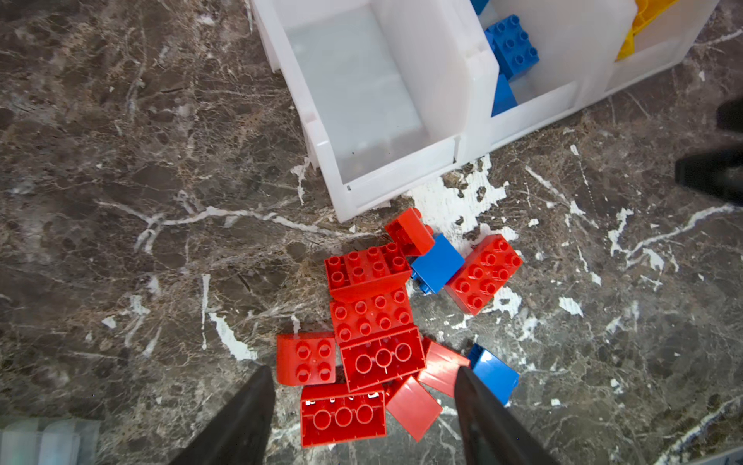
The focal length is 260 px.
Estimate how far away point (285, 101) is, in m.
0.232
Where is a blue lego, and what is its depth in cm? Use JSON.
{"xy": [434, 267], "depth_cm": 21.8}
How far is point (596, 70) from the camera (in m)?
0.210
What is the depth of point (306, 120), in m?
0.153
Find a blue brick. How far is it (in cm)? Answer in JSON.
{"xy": [517, 55], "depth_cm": 23.4}
